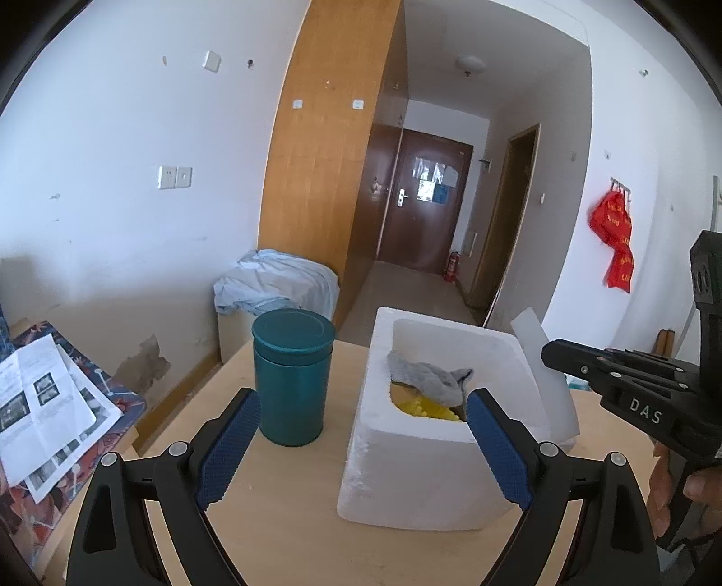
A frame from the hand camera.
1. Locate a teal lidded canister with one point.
(291,374)
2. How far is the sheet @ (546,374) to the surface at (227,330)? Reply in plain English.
The sheet @ (546,374) and the surface at (227,330) are 138.4 cm apart.
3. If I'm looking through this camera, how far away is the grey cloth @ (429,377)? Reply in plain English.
Seen from the camera, the grey cloth @ (429,377) lies at a depth of 20.6 cm.
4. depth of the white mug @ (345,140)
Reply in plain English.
There isn't a white mug in this view.
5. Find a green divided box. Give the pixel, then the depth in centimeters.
I can't spot any green divided box.
